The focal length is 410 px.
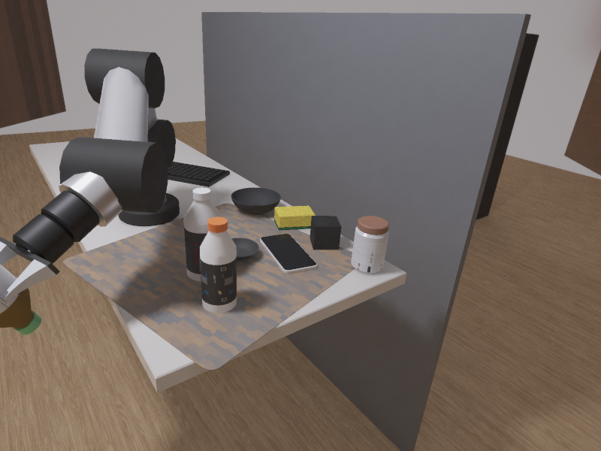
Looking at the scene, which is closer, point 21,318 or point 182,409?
point 21,318

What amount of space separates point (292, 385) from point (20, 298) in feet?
3.57

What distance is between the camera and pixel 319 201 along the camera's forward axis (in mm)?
1296

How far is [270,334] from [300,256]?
0.739ft

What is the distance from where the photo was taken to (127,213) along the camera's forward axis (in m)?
0.92

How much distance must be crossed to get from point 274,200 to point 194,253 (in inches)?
15.16

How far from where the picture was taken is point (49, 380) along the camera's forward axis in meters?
1.39

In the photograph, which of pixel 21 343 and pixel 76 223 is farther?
pixel 21 343

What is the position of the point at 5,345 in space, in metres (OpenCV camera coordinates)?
(-1.103, 0.448, 1.524)

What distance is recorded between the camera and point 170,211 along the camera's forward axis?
3.120ft

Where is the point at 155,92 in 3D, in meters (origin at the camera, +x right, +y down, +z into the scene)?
(-0.293, -0.270, 0.825)

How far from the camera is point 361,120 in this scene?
1.08 meters

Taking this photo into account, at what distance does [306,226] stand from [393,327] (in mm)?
415

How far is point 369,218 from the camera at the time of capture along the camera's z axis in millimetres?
800

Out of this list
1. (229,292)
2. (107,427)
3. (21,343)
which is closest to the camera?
(229,292)

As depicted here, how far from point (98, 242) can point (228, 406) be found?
0.77 meters

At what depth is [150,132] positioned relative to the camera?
86.5 cm

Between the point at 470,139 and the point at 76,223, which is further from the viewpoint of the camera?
the point at 470,139

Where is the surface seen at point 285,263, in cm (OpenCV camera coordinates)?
(-2.9, 7.5, 80.4)

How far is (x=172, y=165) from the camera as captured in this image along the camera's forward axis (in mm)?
1295

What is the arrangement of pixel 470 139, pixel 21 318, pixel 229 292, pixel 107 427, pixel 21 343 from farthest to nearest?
pixel 21 343 → pixel 107 427 → pixel 470 139 → pixel 229 292 → pixel 21 318

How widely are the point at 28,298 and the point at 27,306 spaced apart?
11mm

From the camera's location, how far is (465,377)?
152.2 cm
